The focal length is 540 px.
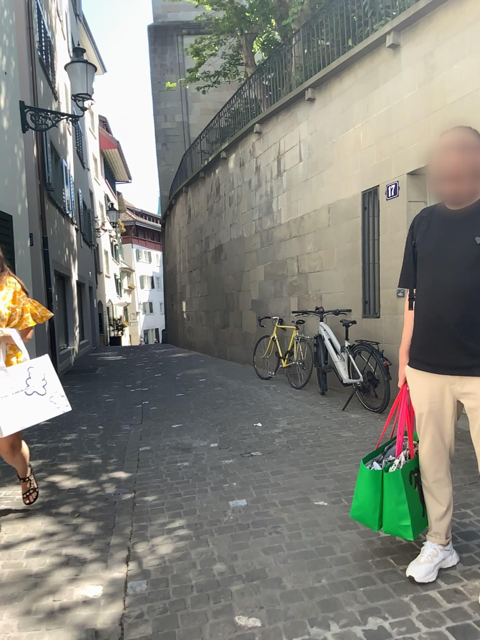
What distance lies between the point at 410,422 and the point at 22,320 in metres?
2.19

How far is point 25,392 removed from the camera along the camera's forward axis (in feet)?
9.73

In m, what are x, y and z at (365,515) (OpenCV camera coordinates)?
(0.55, 0.87, 2.38)

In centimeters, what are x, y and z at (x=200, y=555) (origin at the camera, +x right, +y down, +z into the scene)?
(-21, 119, 270)

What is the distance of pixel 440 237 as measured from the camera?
2117 millimetres

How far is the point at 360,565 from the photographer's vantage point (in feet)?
8.11

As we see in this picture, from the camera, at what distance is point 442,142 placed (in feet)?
6.71

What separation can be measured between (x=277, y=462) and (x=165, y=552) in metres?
1.48

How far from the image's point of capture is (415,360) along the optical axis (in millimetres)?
2230

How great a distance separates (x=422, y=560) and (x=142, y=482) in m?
2.20

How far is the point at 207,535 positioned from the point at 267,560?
1.50ft

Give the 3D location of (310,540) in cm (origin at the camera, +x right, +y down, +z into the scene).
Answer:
(36, 114, 277)

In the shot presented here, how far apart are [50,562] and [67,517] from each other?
0.59 metres

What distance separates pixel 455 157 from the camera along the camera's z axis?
2.01 meters

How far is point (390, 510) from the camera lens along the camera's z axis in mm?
2320

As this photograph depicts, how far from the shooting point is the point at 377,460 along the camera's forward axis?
2414 millimetres

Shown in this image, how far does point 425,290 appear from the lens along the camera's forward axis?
2129mm
